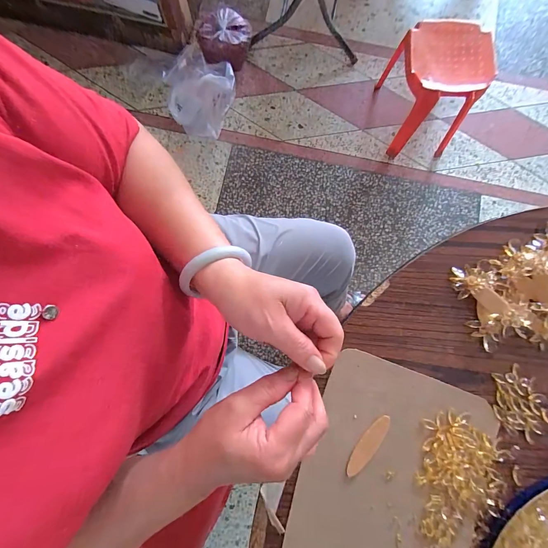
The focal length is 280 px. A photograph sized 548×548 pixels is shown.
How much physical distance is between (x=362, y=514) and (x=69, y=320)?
0.33 metres

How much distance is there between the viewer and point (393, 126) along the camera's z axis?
3.785 ft

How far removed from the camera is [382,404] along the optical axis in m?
0.31

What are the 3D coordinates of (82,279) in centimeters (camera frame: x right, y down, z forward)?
(-12.5, 0.3, 18.6)

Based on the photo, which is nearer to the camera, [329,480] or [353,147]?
[329,480]

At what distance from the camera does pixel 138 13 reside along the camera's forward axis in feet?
3.66

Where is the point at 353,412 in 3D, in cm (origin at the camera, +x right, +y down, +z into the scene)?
(8.6, 15.1, 30.8)

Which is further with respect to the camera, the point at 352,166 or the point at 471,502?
the point at 352,166

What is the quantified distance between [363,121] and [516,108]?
577mm

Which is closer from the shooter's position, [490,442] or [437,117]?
[490,442]

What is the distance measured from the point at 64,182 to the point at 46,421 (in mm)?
146

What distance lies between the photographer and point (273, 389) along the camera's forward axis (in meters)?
0.23

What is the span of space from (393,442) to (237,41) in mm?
1425

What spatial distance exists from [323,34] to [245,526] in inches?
76.27

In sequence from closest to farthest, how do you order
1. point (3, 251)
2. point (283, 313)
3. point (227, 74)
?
point (3, 251)
point (283, 313)
point (227, 74)

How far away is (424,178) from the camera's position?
1.12 m

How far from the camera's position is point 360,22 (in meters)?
1.19

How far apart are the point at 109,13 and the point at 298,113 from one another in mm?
865

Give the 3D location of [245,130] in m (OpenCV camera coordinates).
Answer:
(-0.119, -0.598, 1.182)

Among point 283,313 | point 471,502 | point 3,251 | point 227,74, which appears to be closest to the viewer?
point 3,251

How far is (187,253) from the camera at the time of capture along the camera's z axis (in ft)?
0.90

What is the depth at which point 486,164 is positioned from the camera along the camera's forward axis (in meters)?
1.11

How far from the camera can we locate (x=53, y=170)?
0.560 feet
